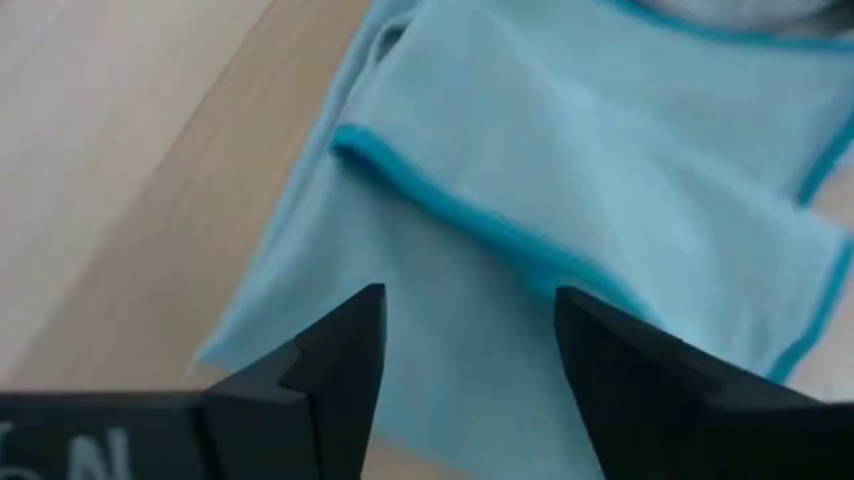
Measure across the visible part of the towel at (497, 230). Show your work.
Real span ≈ 19.4 cm
Opposite edges: (286, 192), (837, 292)
Span in the image = sqrt((837 - 286)^2 + (292 - 192)^2) = 560 px
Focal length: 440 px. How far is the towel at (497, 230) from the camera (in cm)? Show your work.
Depth = focal length * real span / span in the image = 440 * 19.4 / 560 = 15.2 cm
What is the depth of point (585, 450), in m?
0.138
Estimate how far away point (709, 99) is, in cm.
17.2
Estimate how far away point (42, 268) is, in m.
0.120
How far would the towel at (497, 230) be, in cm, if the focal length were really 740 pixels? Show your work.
Depth = focal length * real span / span in the image = 740 * 19.4 / 560 = 25.6 cm
